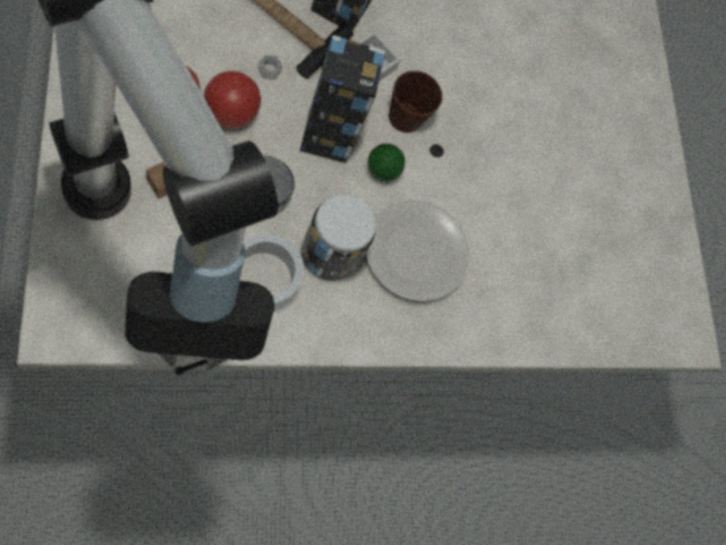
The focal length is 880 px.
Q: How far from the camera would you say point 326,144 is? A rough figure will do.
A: Depth: 1.3 m.
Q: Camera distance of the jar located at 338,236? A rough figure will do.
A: Roughly 1.1 m.
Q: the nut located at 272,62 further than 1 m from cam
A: yes
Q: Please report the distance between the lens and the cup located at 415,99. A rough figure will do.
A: I'd say 1.3 m.
